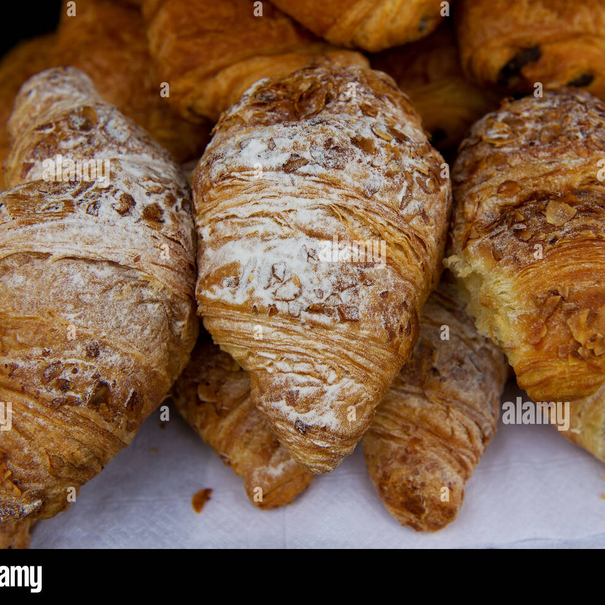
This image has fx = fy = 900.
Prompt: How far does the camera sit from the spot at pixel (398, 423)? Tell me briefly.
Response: Measured from the camera, the spot at pixel (398, 423) is 13.5 inches away.

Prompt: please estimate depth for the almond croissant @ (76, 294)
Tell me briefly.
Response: In camera coordinates, the almond croissant @ (76, 294) has a depth of 11.6 inches.

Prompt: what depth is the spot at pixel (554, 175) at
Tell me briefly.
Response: Along the camera's viewing axis, the spot at pixel (554, 175) is 12.4 inches out.

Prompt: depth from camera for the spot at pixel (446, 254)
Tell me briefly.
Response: The z-distance from the camera to the spot at pixel (446, 254) is 12.9 inches.

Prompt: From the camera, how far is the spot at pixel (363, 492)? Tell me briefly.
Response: The spot at pixel (363, 492) is at a depth of 14.1 inches.

